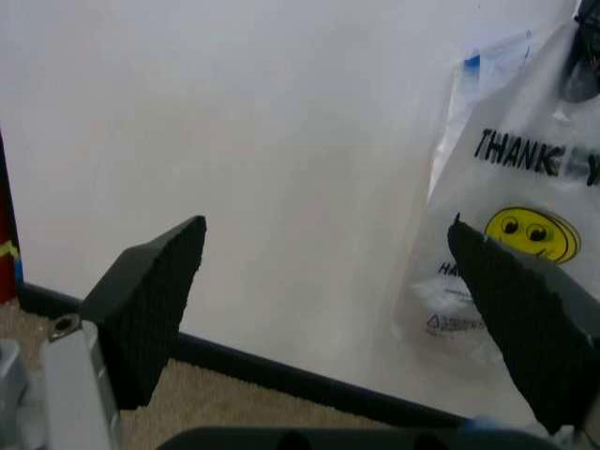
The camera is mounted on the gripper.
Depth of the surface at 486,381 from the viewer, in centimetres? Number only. 55.3
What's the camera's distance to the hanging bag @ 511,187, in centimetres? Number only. 41.6
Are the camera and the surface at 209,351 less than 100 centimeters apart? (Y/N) Y.
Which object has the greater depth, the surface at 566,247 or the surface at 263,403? surface at 263,403
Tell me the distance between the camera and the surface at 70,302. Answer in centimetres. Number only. 56.2
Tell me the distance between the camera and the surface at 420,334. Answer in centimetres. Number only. 45.4
